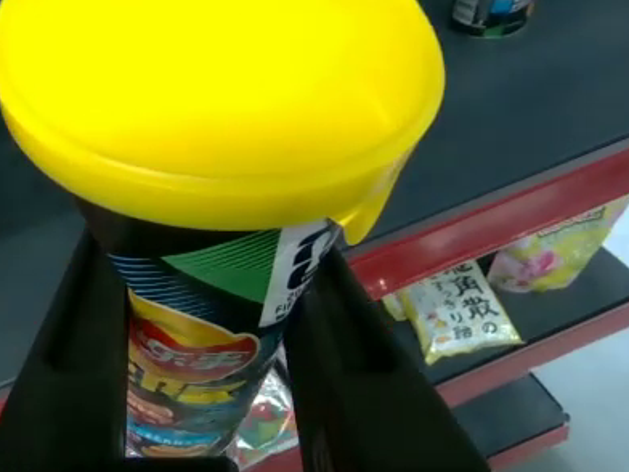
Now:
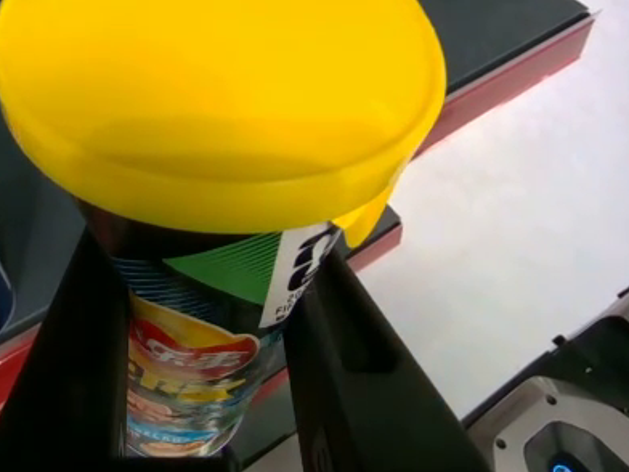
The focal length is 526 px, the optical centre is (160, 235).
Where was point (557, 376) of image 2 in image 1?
out of view
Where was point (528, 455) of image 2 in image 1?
out of view
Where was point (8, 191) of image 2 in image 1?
hidden
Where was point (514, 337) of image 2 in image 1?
out of view
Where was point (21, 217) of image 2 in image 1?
hidden
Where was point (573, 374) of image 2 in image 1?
out of view
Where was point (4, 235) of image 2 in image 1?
hidden
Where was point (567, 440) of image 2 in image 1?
out of view
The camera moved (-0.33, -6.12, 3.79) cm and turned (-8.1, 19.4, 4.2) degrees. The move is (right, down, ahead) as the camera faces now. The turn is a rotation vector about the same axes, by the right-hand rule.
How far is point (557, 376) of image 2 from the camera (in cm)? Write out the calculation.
Same point in image 1: out of view, so can't triangulate
Estimated depth ≈ 45.7 cm
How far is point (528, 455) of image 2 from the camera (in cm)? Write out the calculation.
Same point in image 1: out of view, so can't triangulate
Estimated depth ≈ 41.2 cm
